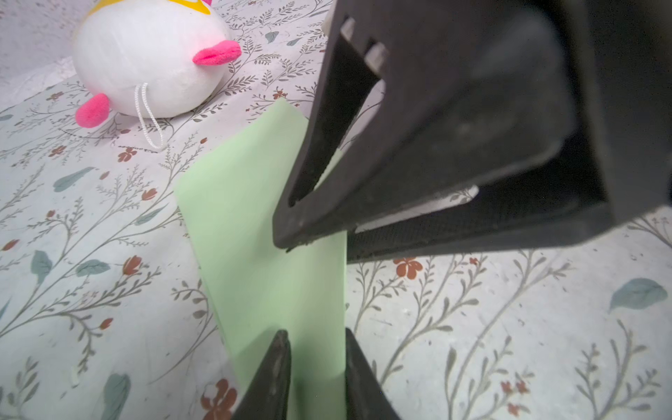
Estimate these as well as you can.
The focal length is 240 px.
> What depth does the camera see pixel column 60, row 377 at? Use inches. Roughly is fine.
4
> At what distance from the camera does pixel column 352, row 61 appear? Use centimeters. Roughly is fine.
7
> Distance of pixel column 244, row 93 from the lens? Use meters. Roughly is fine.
0.23
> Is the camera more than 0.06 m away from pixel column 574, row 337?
Yes.
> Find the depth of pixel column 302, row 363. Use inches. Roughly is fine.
4
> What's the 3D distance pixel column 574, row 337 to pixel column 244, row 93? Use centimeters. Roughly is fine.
27
